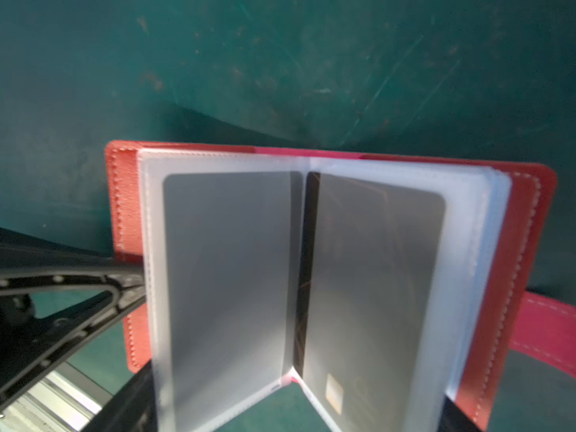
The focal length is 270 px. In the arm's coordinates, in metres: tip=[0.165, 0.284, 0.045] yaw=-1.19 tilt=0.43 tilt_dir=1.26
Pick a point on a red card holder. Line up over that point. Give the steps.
Red card holder: at (533, 179)
Spot straight below the gripper: (282, 345)
Offset right in the image ≈ 0.077 m
Offset up in the image ≈ 0.066 m
Image right, in the arm's axes = (cos(yaw), sin(yaw)) = (cos(-1.19), sin(-1.19)) = (0.372, -0.928)
Image up, in the arm's axes = (-sin(yaw), cos(yaw)) = (0.928, 0.372)
Move = offset right × image right + offset up × image up = 0.077 × (0.372, -0.928) + 0.066 × (0.928, 0.372) = (0.090, -0.047) m
Target = tip + move = (0.165, 0.284) + (0.090, -0.047) = (0.255, 0.237) m
Distance to move = √(0.090² + (-0.047)²) = 0.102 m
Lined up before moving (within 0.02 m)? 0.102 ≥ 0.02, so no
